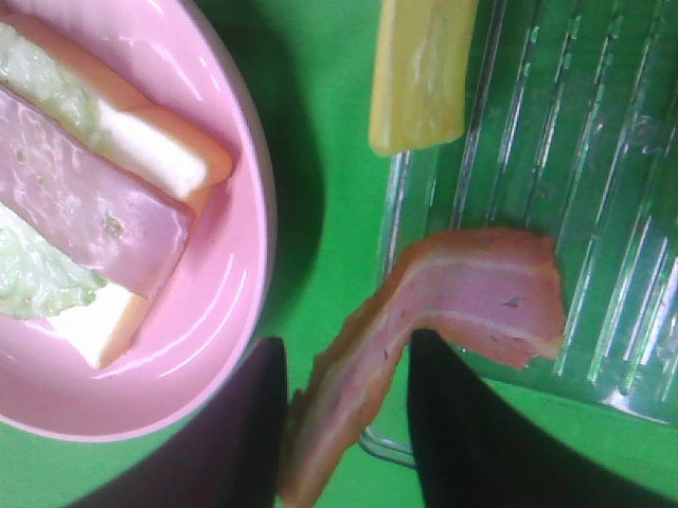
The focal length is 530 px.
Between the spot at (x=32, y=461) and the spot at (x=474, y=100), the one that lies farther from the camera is the spot at (x=32, y=461).
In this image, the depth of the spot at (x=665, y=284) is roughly 16.8 cm.
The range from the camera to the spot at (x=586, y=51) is 15.8 cm.
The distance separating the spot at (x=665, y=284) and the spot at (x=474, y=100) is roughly 8.4 cm.
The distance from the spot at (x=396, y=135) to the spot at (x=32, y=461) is 28.3 cm.
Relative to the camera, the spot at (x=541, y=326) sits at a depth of 17.8 cm.
